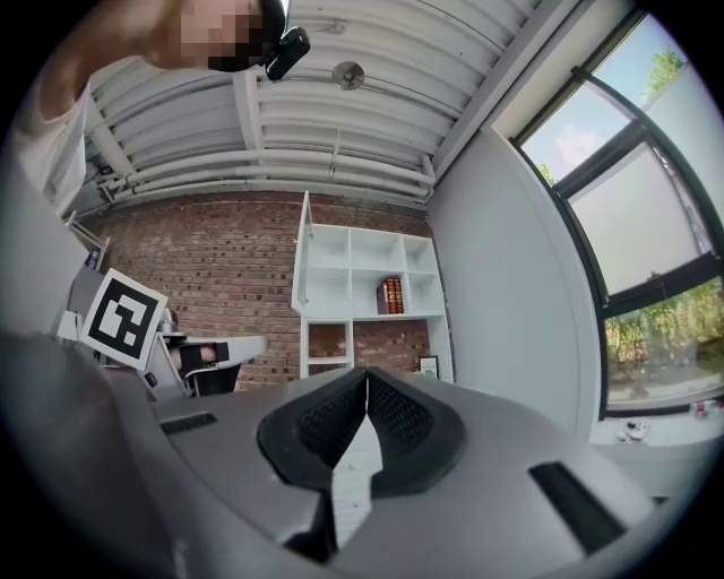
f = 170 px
Q1. distance camera point (496, 292)
Options: 1060mm | 2798mm | 1723mm | 653mm
A1. 1060mm

Q2. So is point (524, 287) further from the camera than 2000mm, would you say?
Options: No | Yes
A2. No

Q3. Give me the direct distance from point (329, 243) to point (476, 153).
Options: 2427mm | 1541mm
A3. 1541mm

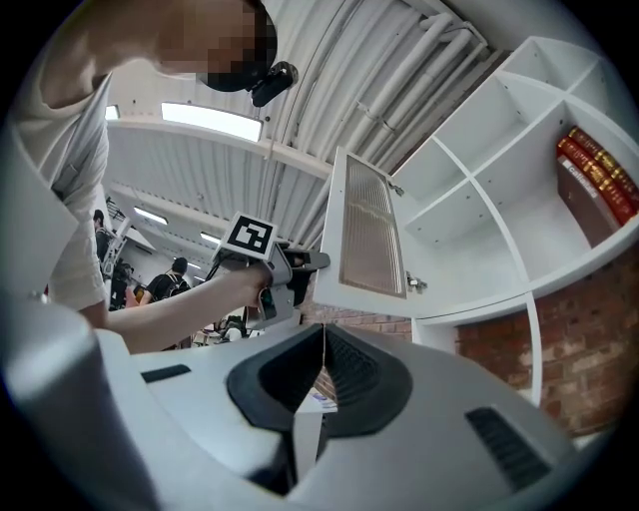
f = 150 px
Q4. distance camera point (202, 239)
Options: 870mm | 1737mm | 3468mm | 436mm
A4. 3468mm

Q5. So is point (406, 187) further from the camera than 300mm, would you say?
Options: No | Yes
A5. Yes

Q6. Give me the direct distance from point (187, 215) to point (406, 187).
Options: 3961mm | 480mm | 1960mm | 970mm
A6. 3961mm

